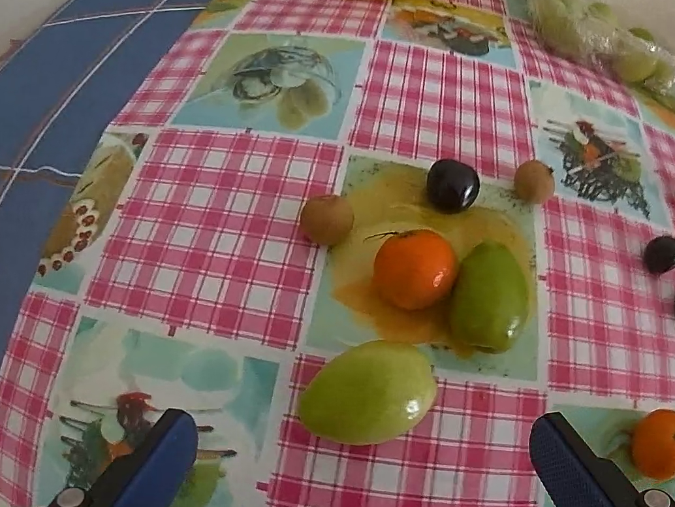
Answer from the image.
Input: Before I do anything, I need to know how wide the orange near 416,263 is. [cm] Round it. Just the number.
Output: 4
Input: How far are the orange near 416,263 and the green mango near 489,298 from each other? [cm] Round it. Just the number.
Output: 3
Input: What's the distance from my viewpoint to the orange near 416,263? [cm] Round it. Just the number.
Output: 16
